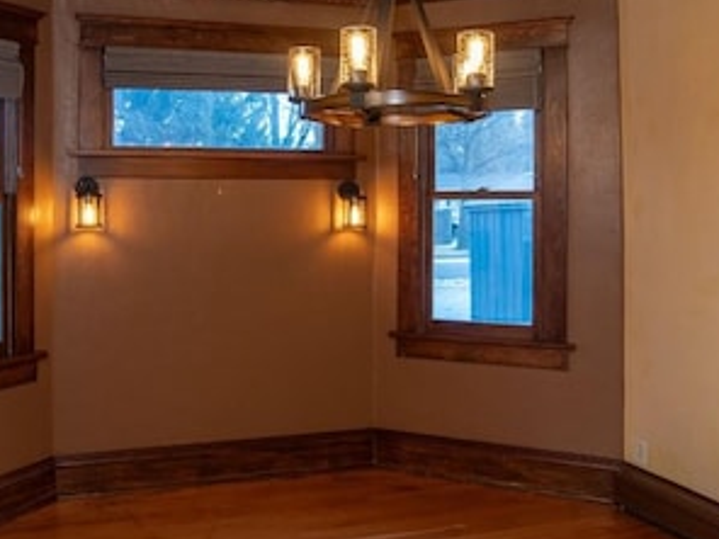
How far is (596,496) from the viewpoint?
5.14m

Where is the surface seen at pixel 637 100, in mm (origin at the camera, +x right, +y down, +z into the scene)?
(1330, -806, 4890)

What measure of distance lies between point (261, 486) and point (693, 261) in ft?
8.38

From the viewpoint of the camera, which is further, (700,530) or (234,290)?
(234,290)

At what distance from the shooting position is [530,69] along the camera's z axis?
522cm

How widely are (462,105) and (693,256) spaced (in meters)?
2.17

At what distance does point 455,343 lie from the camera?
554 centimetres

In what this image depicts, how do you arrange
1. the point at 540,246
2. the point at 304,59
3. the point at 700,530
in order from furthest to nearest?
the point at 540,246, the point at 700,530, the point at 304,59

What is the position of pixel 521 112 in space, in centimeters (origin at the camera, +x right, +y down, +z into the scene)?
(84, -82, 536)

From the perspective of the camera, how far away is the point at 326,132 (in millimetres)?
5680

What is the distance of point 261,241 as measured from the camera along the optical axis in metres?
5.62

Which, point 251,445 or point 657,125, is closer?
point 657,125

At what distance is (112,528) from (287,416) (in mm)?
1237

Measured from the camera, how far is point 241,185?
557 centimetres

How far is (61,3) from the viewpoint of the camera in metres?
5.21

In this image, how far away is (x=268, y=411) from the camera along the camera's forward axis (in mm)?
5698

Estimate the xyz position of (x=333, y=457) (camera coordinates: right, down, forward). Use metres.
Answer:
(-0.14, 1.07, 5.81)

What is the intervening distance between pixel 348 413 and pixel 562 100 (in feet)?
6.90

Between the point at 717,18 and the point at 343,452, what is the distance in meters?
3.05

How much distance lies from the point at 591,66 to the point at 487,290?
4.20 ft

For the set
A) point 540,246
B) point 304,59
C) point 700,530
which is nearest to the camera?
point 304,59

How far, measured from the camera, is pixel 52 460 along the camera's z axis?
5.30m

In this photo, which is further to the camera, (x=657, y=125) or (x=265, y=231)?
(x=265, y=231)
